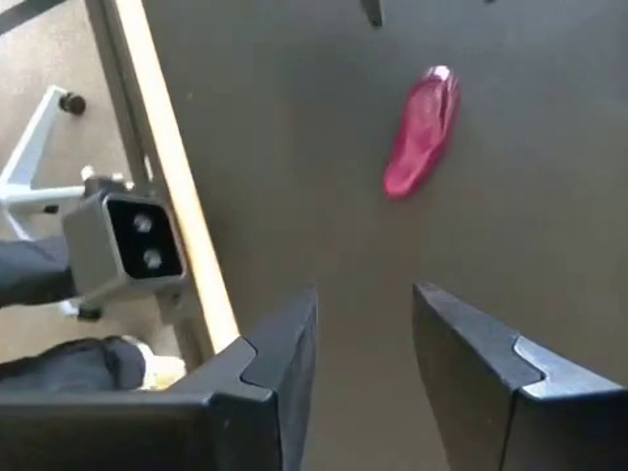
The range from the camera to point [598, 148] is 18.0 centimeters.
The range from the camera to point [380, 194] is 20.8 centimeters.
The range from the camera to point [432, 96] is 19.8 centimeters.
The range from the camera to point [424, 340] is 9.7 centimeters.
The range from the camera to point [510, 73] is 19.3 centimeters.
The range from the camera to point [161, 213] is 21.9 centimeters.
